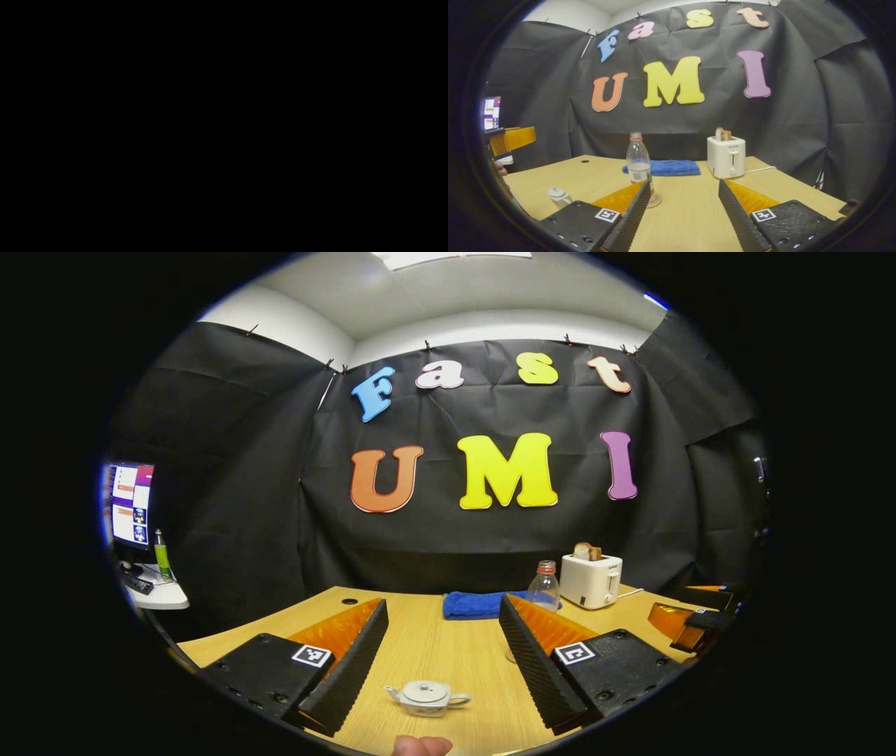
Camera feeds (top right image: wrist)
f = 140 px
### Camera-wise, point (640,36) or the bottle located at (638,165), which is closer?
bottle located at (638,165)

### Between point (763,90) and point (658,98), which is further from where the shot was taken?
point (658,98)

### Can you see whether point (632,171) or point (614,103) is farther from the camera?
point (614,103)

### For my depth test, please say which of point (658,221) and point (640,129) is the farther object.
point (640,129)

### Measure how far point (640,36) and the bottle located at (638,165) are from each other. Answer in mm. Number only.
1103

